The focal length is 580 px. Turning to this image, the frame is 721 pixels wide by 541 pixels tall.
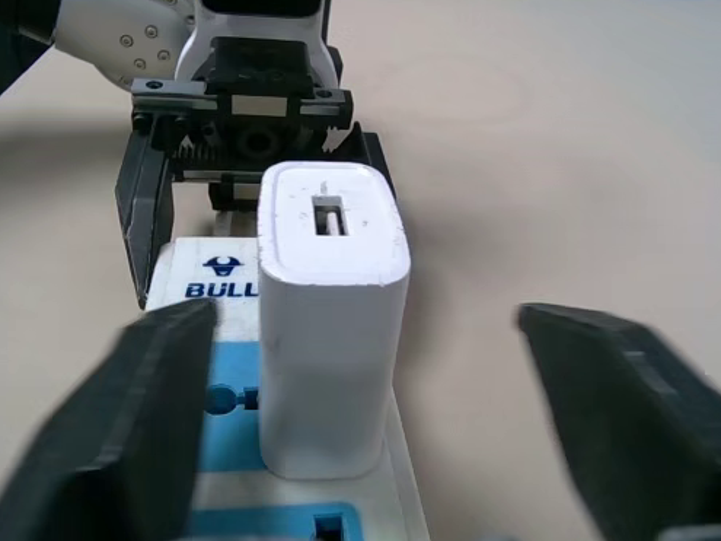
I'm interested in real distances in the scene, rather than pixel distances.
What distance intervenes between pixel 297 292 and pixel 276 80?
11.8 cm

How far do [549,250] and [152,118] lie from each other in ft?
0.539

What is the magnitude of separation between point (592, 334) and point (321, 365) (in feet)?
0.145

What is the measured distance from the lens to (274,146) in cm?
20.6

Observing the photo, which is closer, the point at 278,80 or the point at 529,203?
the point at 278,80

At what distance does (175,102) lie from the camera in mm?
186

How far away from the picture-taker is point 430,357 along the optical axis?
0.619 ft

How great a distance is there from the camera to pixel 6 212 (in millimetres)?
237

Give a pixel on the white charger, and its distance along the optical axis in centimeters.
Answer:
(322,320), 9.5 centimeters

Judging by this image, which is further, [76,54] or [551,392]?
[76,54]

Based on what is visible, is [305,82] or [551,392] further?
[305,82]

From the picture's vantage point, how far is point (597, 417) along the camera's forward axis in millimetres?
83

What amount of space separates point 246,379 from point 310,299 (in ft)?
0.148

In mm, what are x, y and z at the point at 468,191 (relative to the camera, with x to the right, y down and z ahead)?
(51, -37, 276)

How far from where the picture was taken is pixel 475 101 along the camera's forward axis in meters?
0.378

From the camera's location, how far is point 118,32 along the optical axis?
0.802 feet

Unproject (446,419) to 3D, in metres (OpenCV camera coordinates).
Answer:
(0.025, 0.043, 0.170)

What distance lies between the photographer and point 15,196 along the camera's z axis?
24.9cm
